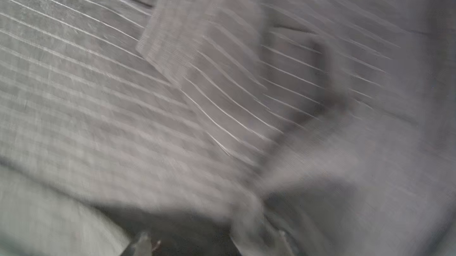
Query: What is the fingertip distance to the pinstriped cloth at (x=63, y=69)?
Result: About 17.1 centimetres
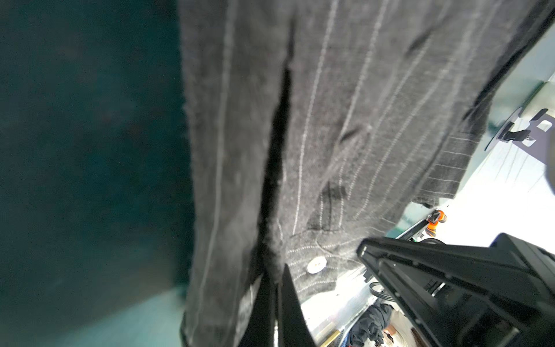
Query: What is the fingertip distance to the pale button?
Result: About 5.9 centimetres
